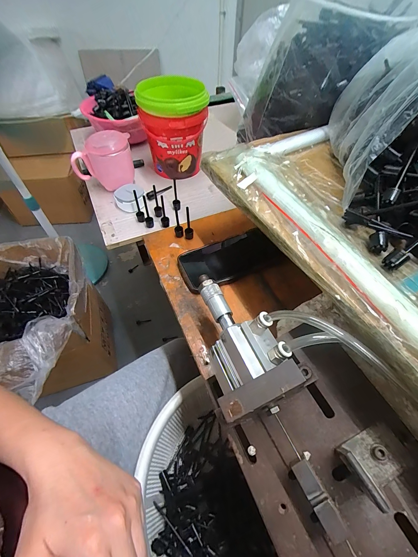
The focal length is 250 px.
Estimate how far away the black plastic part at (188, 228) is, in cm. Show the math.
Edges: (188, 206), (188, 240)
Real size ≈ 5.6 cm
Size in the image = 240 − 206 = 34 px
Distance from the camera = focal length × real size ÷ size in the image = 250 × 5.6 ÷ 34 = 41.2 cm
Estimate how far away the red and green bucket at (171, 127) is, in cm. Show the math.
Edges: (175, 75), (175, 180)
Real size ≈ 22.1 cm
Size in the image = 180 − 75 = 105 px
Distance from the camera = focal length × real size ÷ size in the image = 250 × 22.1 ÷ 105 = 52.6 cm
